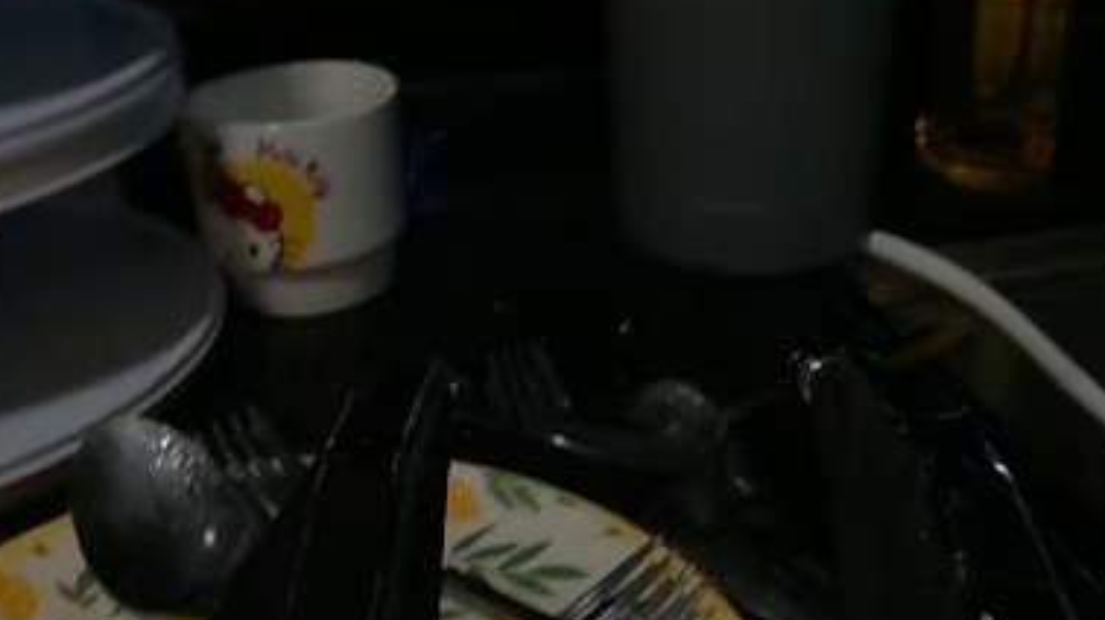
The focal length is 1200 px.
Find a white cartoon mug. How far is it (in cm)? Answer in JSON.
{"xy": [296, 171], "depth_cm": 41.8}
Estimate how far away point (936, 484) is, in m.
0.080
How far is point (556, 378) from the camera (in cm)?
39.1
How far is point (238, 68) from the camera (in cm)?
52.4
